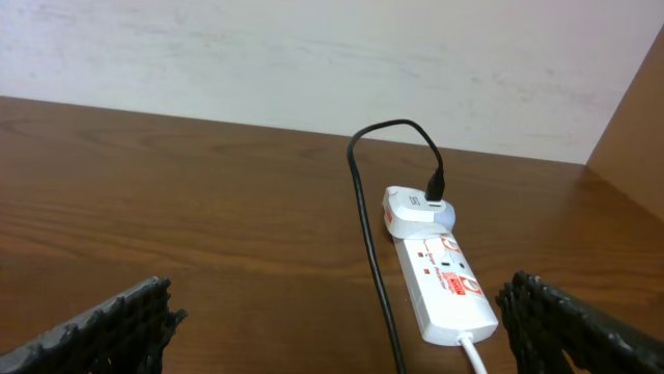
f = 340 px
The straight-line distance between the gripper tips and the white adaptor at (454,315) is 8.6 inches.
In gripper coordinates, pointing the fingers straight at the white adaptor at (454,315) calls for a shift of 4.0 inches to the right and 5.4 inches down.
